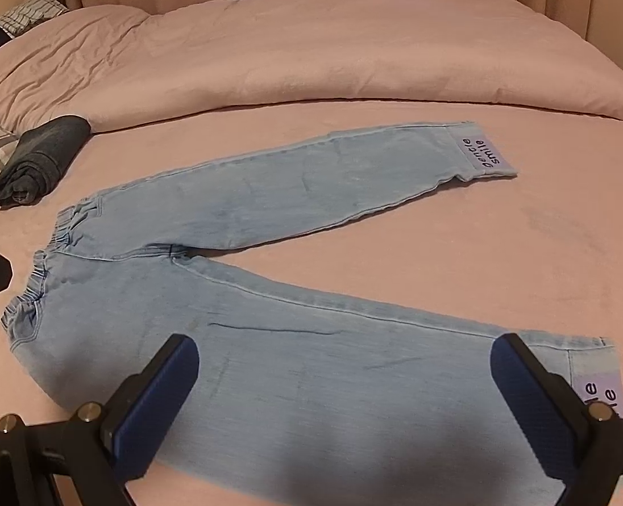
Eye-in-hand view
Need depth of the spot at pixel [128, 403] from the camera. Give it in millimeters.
77 millimeters
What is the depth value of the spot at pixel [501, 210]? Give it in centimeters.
34.4 centimeters
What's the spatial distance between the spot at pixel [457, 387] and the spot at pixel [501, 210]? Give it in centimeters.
21.0 centimeters
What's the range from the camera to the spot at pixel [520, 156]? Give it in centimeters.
39.5 centimeters
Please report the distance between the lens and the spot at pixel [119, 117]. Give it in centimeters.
62.4 centimeters
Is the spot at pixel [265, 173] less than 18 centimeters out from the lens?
No
